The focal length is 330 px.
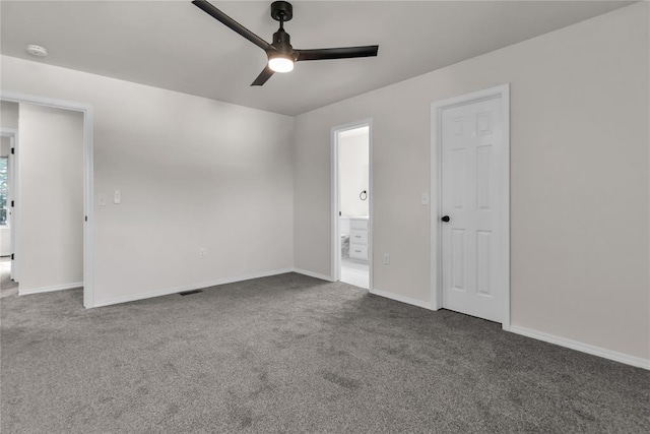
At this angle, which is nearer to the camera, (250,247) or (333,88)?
(333,88)

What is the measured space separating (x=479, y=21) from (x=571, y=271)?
2004 millimetres

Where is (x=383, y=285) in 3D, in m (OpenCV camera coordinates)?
(0.69, 0.81, 3.89)

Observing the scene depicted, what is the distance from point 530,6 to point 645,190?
57.4 inches

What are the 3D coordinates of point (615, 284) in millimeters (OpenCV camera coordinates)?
(2052, 473, 2311)

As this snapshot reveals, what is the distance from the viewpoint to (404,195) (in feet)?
11.9

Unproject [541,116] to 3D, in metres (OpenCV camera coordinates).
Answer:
(1.74, -0.81, 2.63)

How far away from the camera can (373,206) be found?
3.96 m

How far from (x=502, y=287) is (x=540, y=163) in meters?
1.10

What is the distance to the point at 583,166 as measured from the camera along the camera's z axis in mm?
2439

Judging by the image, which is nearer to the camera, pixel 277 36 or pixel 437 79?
pixel 277 36

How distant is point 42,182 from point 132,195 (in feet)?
4.82

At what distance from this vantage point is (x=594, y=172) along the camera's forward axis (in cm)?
239

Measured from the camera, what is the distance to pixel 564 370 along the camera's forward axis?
2.16 metres

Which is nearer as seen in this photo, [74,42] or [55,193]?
[74,42]

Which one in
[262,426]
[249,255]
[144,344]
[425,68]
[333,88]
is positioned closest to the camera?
[262,426]

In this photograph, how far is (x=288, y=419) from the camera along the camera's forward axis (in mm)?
1687

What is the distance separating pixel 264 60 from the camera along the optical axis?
10.0 ft

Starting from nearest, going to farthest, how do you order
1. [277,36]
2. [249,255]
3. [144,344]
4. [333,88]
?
[277,36] < [144,344] < [333,88] < [249,255]

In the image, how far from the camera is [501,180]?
2887 mm

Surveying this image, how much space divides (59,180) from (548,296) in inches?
221

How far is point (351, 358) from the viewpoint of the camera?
92.0 inches

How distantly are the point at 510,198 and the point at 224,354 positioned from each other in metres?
2.63
